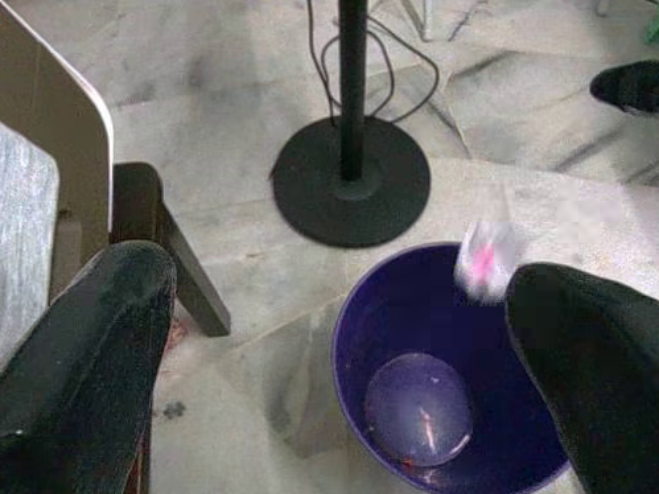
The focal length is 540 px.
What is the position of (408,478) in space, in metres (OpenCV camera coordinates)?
(0.074, 0.219, 0.510)

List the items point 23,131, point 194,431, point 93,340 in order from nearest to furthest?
1. point 93,340
2. point 23,131
3. point 194,431

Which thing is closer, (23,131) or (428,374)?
(23,131)

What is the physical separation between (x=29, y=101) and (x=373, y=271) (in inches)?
15.14

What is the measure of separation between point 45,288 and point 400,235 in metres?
0.74

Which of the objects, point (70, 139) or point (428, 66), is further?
point (428, 66)

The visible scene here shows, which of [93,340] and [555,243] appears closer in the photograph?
[93,340]

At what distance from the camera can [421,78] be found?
3.548 ft

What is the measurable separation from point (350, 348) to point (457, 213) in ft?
1.31

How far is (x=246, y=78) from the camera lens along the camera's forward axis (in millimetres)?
1088

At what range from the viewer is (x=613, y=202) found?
971 mm

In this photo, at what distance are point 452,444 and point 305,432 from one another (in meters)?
0.21

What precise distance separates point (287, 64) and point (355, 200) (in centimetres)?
36.4

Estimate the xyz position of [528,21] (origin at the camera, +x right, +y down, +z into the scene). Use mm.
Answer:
(422, -478, 1151)

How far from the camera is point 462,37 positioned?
3.704 ft

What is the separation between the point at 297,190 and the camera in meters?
0.95

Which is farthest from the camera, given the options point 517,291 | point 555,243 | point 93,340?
point 555,243

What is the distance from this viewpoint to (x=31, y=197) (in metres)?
0.24

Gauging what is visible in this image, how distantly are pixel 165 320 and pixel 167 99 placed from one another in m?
1.06

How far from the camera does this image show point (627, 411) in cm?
7.2

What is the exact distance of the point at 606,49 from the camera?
111.9 cm

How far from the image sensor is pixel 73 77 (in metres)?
0.38

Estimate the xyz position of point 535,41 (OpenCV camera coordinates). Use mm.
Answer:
(426, -427, 1127)
